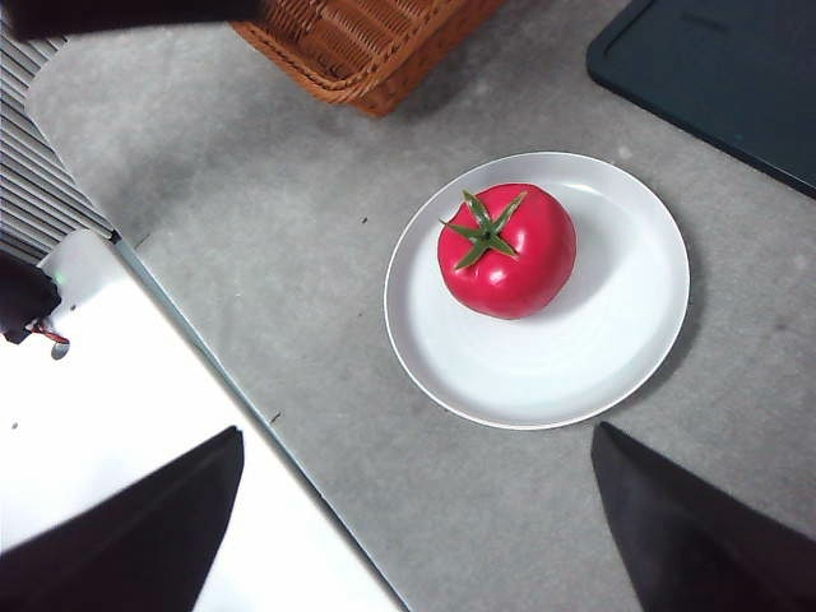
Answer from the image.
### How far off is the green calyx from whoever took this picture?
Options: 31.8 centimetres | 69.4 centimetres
31.8 centimetres

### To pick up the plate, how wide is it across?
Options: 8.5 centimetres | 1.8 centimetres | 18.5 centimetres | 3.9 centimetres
18.5 centimetres

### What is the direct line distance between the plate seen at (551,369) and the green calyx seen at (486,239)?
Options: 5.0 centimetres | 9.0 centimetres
9.0 centimetres

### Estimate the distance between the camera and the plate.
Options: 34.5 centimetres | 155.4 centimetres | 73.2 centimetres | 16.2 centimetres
34.5 centimetres

